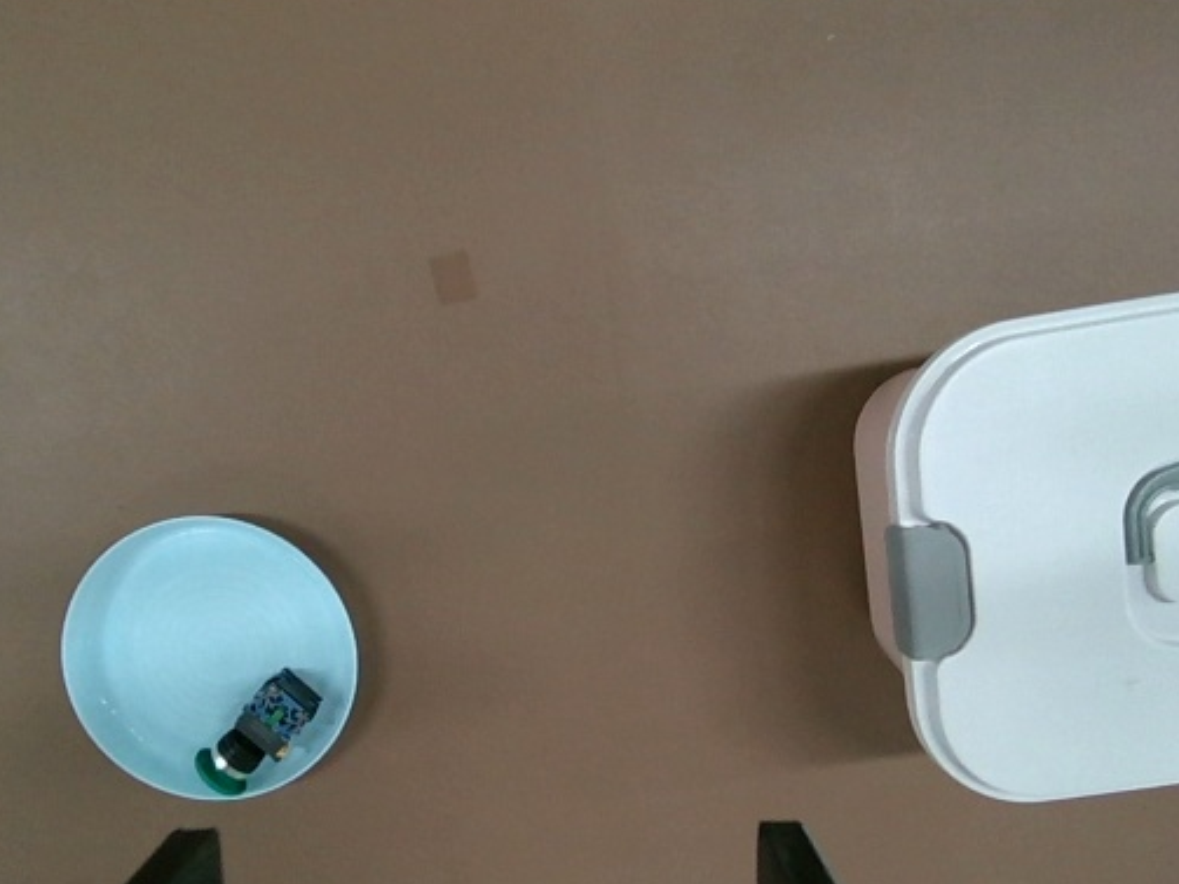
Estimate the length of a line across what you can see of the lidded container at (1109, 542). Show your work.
True size ~ 23.4 cm
Opposite edges: (1065, 311), (1130, 788)
Size in the image = sqrt((1130 - 1065)**2 + (788 - 311)**2) = 481 px
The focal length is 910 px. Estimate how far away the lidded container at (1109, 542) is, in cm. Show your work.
Depth = focal length * true size / size in the image = 910 * 23.4 / 481 = 44.3 cm
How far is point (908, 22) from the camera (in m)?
0.534
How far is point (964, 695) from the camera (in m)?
0.433
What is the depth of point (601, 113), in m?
0.540
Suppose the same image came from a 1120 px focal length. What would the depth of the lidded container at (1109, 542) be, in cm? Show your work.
Depth = focal length * true size / size in the image = 1120 * 23.4 / 481 = 54.5 cm
